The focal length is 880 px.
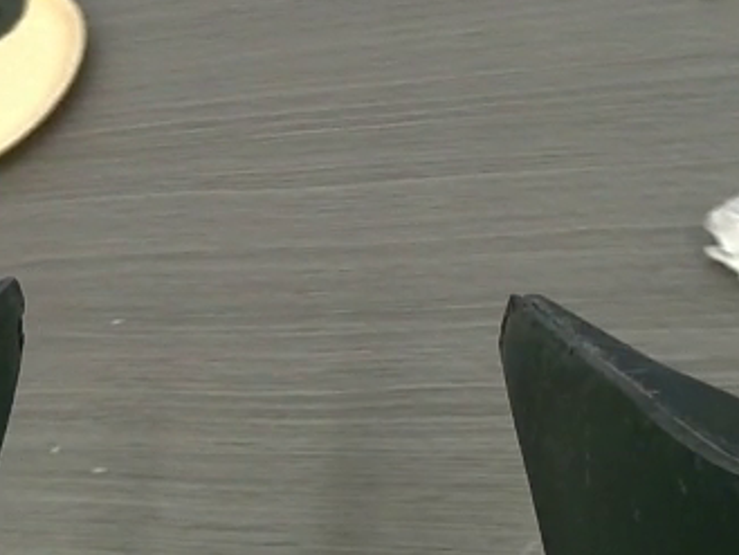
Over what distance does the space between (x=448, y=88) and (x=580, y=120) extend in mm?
61

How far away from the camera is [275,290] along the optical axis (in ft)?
1.175

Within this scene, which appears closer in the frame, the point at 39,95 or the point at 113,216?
the point at 113,216

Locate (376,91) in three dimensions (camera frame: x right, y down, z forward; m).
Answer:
(0.003, -0.087, 0.407)

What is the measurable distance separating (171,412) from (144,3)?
250 mm

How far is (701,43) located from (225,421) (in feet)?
0.846

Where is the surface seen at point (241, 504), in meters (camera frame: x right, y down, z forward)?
(-0.046, 0.079, 0.314)

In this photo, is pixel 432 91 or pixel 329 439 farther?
pixel 432 91

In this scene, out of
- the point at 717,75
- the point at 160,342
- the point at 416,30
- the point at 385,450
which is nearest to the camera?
the point at 385,450

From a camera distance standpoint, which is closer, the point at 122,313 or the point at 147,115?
the point at 122,313

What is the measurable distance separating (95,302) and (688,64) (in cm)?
27.4

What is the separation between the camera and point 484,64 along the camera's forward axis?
15.91 inches

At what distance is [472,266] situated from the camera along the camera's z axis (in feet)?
1.149

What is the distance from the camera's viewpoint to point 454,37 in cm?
41.7

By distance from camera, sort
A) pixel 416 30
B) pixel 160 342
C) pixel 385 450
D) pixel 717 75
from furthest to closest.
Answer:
pixel 416 30 → pixel 717 75 → pixel 160 342 → pixel 385 450

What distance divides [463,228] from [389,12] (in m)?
0.137

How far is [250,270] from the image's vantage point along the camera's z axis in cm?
36.6

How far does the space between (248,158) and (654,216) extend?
0.174m

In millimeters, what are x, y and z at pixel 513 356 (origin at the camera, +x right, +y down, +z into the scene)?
(23, 12, 148)

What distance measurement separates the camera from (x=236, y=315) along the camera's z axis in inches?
13.99

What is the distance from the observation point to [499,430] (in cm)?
31.4

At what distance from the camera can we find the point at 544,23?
412 mm

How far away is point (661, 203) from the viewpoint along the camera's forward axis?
13.83 inches
